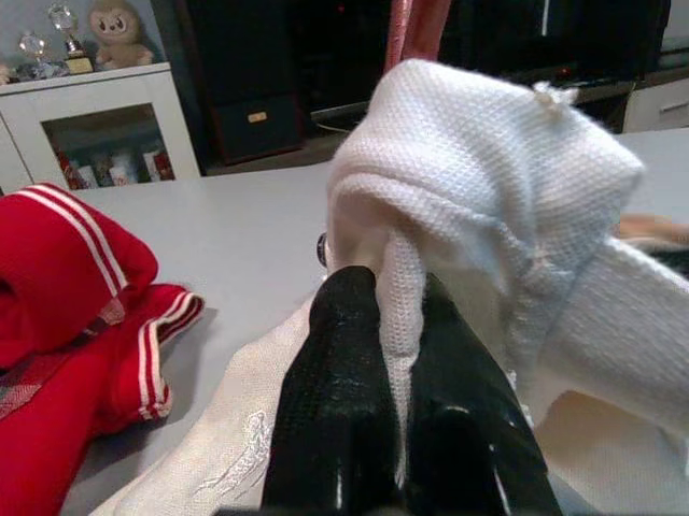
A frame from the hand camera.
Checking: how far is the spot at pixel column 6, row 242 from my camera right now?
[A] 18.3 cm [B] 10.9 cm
A
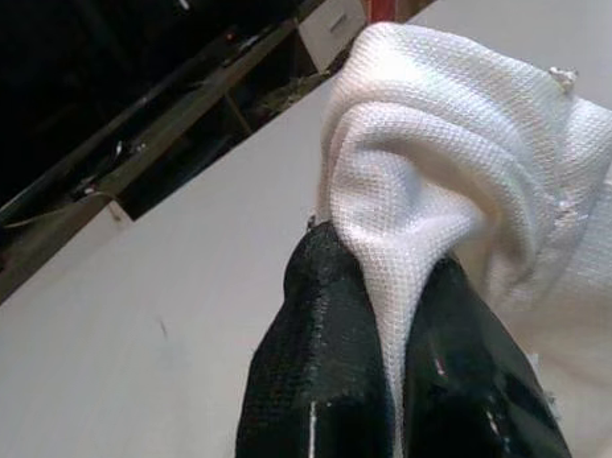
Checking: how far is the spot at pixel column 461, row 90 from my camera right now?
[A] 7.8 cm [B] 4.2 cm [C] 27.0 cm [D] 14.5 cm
A
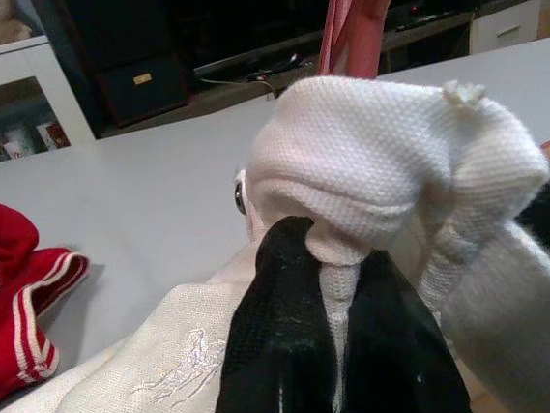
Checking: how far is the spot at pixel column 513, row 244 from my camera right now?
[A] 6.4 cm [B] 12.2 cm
A
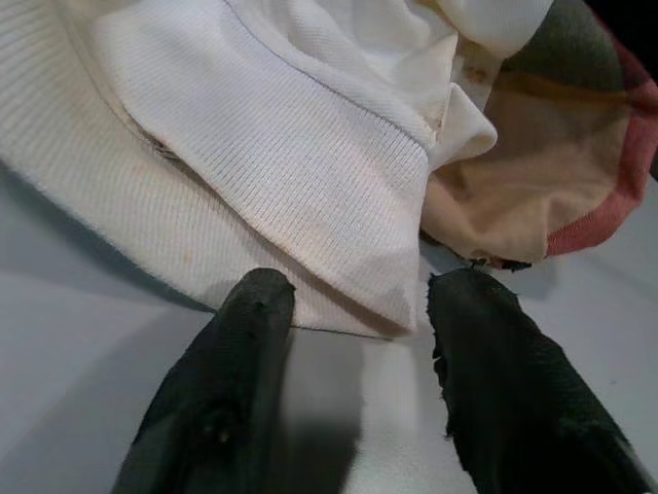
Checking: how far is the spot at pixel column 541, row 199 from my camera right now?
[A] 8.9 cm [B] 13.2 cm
B
